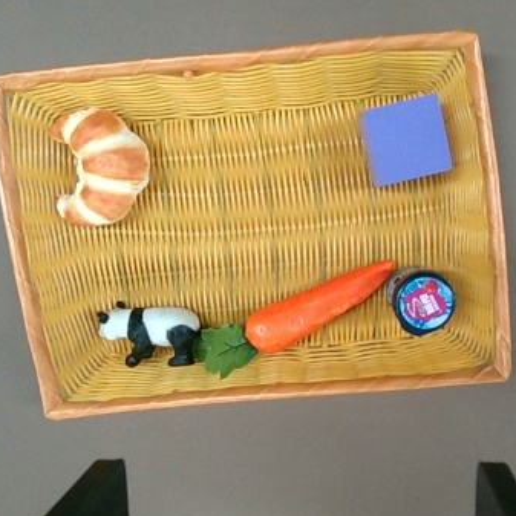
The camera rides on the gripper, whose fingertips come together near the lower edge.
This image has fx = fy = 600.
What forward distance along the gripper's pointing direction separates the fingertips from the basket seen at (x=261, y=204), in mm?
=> 379 mm.
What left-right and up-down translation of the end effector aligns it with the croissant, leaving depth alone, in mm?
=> 176 mm left, 132 mm up.
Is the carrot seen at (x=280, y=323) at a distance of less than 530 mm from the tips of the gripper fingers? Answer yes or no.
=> Yes.
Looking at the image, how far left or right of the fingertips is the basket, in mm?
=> 60 mm left.
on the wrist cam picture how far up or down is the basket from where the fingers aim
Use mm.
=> 91 mm up.
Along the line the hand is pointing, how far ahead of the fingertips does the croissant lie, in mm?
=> 332 mm.
